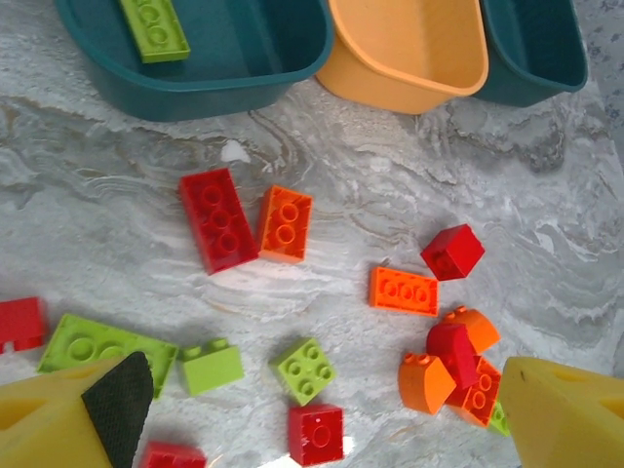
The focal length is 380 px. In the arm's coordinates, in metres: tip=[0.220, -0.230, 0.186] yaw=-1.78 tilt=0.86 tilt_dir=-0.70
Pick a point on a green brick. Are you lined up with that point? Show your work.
Green brick: at (154, 27)
Going straight down, the gripper lands at: (201, 359)
Gap right in the image ≈ -0.047 m
Gap up in the image ≈ 0.214 m
Image right, in the arm's axes = (cos(yaw), sin(yaw)) = (cos(-1.78), sin(-1.78)) = (-0.208, -0.978)
Image up, in the arm's axes = (-sin(yaw), cos(yaw)) = (0.978, -0.208)
Move = gap right · image right + gap up · image up = -0.047 · (-0.208, -0.978) + 0.214 · (0.978, -0.208) = (0.219, 0.001) m
Goal = tip + move = (0.220, -0.230) + (0.219, 0.001) = (0.439, -0.229) m
Length of the move = √(0.219² + 0.001²) = 0.219 m
Lined up (within 0.02 m)? 0.219 ≥ 0.02, so no
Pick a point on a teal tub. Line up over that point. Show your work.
Teal tub: at (195, 88)
Going straight down, the gripper lands at: (201, 359)
Gap right in the image ≈ -0.023 m
Gap up in the image ≈ 0.142 m
Image right, in the arm's axes = (cos(yaw), sin(yaw)) = (cos(-1.78), sin(-1.78)) = (-0.208, -0.978)
Image up, in the arm's axes = (-sin(yaw), cos(yaw)) = (0.978, -0.208)
Move = gap right · image right + gap up · image up = -0.023 · (-0.208, -0.978) + 0.142 · (0.978, -0.208) = (0.144, -0.007) m
Goal = tip + move = (0.220, -0.230) + (0.144, -0.007) = (0.364, -0.237) m
Length of the move = √(0.144² + (-0.007)²) = 0.144 m
Lined up before moving (within 0.02 m)? 0.144 ≥ 0.02, so no
